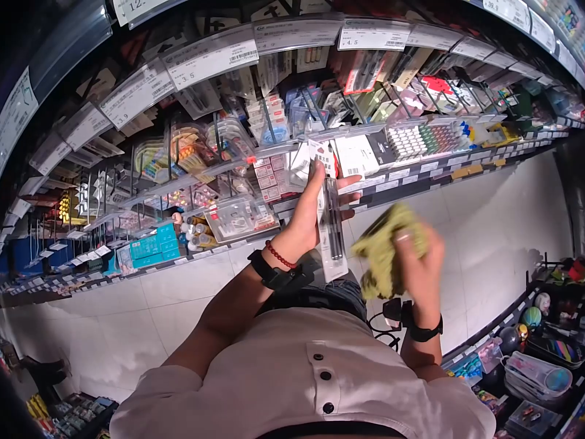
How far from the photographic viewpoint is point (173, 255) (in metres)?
1.08

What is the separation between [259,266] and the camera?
0.32m

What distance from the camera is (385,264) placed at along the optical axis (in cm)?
25.5

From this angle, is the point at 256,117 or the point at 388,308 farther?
the point at 256,117

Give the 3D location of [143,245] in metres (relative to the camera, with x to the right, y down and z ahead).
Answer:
(-0.868, 0.145, 1.089)

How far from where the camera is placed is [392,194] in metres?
1.19

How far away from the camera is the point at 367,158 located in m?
0.66

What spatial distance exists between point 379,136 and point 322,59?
38.4cm

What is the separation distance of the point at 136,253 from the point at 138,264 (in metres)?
0.06

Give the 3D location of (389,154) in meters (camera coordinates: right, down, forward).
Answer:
(0.316, -0.217, 0.670)

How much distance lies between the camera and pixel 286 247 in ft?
1.01

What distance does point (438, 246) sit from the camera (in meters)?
0.22

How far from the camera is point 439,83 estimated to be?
0.45 meters

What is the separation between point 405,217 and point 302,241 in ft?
0.48

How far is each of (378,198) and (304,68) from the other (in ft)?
3.14

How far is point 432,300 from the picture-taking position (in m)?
0.23

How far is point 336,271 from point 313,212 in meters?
0.10

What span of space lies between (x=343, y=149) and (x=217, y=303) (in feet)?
1.84

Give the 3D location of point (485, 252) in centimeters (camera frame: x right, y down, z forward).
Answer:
(147.4, 25.6, 123.8)
